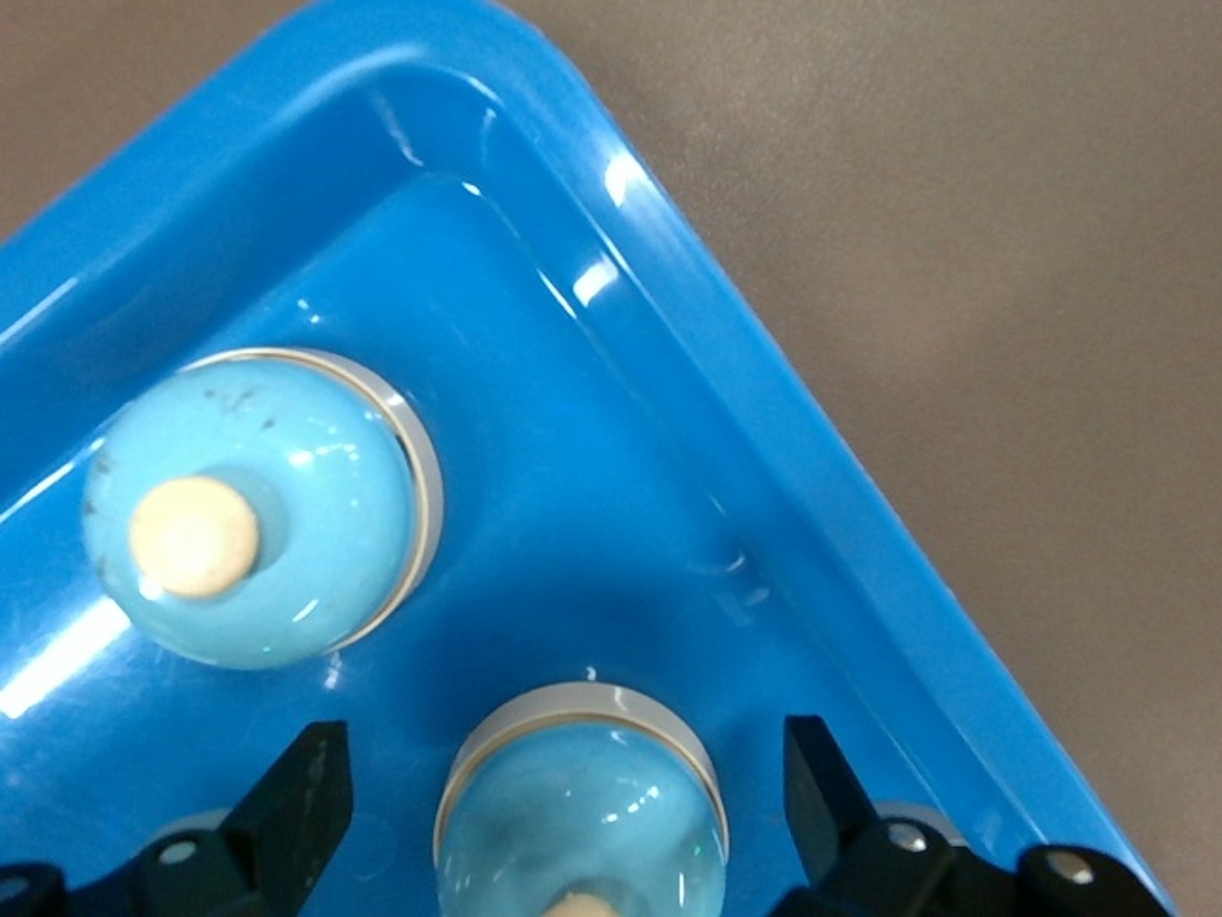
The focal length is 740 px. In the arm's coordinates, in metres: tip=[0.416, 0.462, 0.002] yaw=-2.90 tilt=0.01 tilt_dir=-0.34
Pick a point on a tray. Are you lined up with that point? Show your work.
Tray: at (401, 191)
Spot straight below the gripper: (566, 730)
Offset right in the picture: about -0.032 m
Offset up in the picture: about 0.116 m
Picture right, in the arm's axes = (cos(yaw), sin(yaw)) = (cos(-2.90), sin(-2.90)) = (-0.971, -0.239)
Picture up, in the arm's axes = (-sin(yaw), cos(yaw)) = (0.239, -0.971)
Move = offset right * picture right + offset up * picture up = -0.032 * (-0.971, -0.239) + 0.116 * (0.239, -0.971) = (0.059, -0.105) m
Target = tip + move = (0.416, 0.462) + (0.059, -0.105) = (0.475, 0.357) m
Distance to move = sqrt(0.059^2 + (-0.105)^2) = 0.120 m
Lined up (within 0.02 m)? 0.120 >= 0.02, so no
